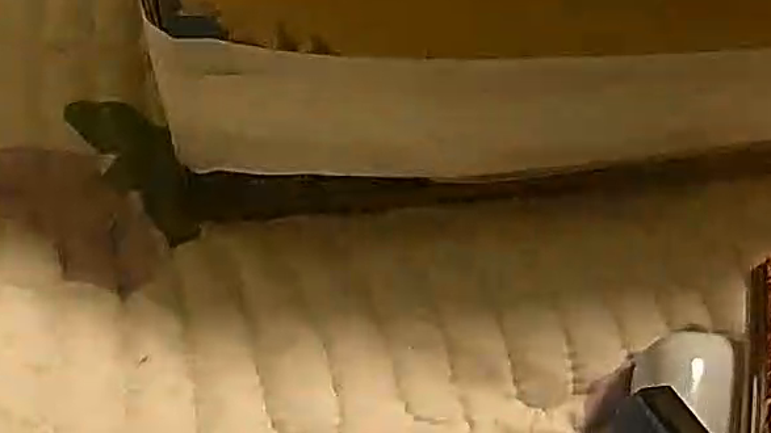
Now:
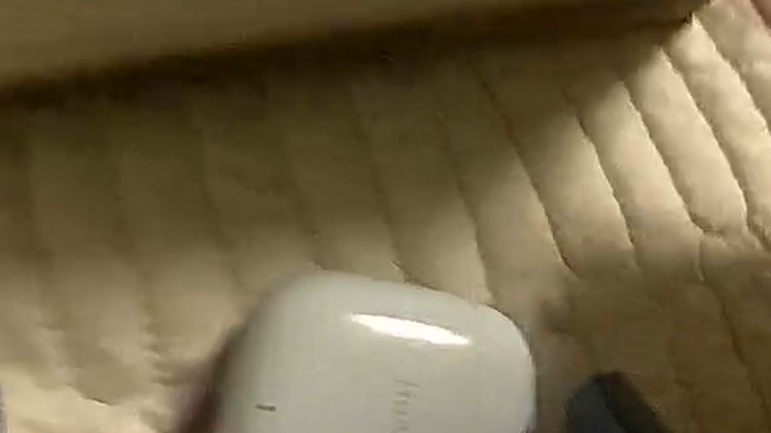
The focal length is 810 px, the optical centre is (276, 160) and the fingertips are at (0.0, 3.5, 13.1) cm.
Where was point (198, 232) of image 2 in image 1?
[595, 296]
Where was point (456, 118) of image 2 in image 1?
[732, 224]
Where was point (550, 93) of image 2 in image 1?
out of view
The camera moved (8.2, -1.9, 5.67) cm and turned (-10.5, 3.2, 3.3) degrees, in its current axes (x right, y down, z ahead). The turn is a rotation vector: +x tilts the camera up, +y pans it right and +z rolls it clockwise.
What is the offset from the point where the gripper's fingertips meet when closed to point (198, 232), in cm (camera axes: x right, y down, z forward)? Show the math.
Match in image 1: (595, 296)
Lens distortion: too large to triangulate
Depth ≈ 13.9 cm
Right of the camera = (x - centre x) × depth / focal length = (198 - 276) × 13.9 / 810 = -1.3 cm
Down from the camera = (y - centre y) × depth / focal length = (232 - 160) × 13.9 / 810 = 1.2 cm
From the fingertips = (right, down, depth) - fingertips = (-1.3, 1.2, 13.9) - (0.0, 3.5, 13.1) = (-1.3, -2.3, 0.8) cm
Between the fingers? no
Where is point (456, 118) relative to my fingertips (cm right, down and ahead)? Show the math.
Match in image 1: (732, 224)
Lens distortion: too large to triangulate
Depth ≈ 15.1 cm
Right of the camera = (x - centre x) × depth / focal length = (456 - 276) × 15.1 / 810 = 3.4 cm
Down from the camera = (y - centre y) × depth / focal length = (118 - 160) × 15.1 / 810 = -0.8 cm
From the fingertips = (right, down, depth) - fingertips = (3.4, -0.8, 15.1) - (0.0, 3.5, 13.1) = (3.4, -4.3, 2.0) cm
Between the fingers? no
